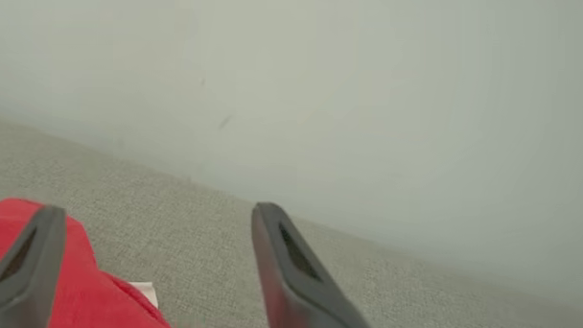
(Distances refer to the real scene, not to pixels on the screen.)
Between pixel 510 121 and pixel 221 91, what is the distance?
26.3 cm

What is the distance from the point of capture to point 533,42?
17.28 inches

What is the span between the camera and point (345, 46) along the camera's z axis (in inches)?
18.02

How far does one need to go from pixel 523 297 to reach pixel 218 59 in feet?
1.061

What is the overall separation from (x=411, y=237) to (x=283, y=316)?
18.15 inches

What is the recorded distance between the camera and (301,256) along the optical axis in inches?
3.85

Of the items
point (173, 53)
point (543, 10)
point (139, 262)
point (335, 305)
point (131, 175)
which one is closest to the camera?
point (335, 305)

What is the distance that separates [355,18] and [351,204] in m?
0.187

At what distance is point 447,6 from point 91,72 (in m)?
0.348

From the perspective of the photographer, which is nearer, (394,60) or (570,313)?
(570,313)

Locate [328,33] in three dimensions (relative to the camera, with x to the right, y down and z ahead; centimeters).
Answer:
(3.0, -11.8, 45.4)

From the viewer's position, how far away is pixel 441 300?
1.022 feet

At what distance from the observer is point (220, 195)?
353mm

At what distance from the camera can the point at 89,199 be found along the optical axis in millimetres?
299

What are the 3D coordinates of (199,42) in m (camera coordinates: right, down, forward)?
(-0.091, -0.121, 0.470)

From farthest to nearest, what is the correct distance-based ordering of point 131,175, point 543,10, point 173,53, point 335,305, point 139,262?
point 173,53 → point 543,10 → point 131,175 → point 139,262 → point 335,305

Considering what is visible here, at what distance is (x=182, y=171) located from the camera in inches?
20.98

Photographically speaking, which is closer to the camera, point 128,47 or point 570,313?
point 570,313

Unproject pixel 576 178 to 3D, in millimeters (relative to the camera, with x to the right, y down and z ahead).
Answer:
(248, 15, 481)

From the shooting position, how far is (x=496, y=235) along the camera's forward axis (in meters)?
0.516

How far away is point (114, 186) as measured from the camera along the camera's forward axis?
1.053ft

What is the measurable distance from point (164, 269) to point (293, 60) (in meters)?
0.272

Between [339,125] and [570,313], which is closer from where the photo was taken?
[570,313]
